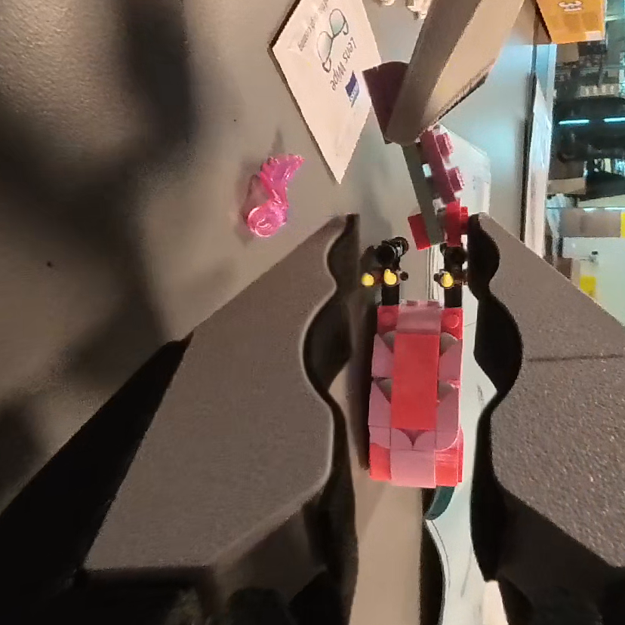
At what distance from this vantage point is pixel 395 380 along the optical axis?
21.3cm

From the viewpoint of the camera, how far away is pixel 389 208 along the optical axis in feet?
0.78

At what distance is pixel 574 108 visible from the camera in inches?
145.25

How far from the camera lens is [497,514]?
0.230 ft

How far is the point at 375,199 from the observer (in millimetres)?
226

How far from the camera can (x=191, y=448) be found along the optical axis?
0.08 m

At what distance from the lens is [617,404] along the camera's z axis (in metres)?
0.08
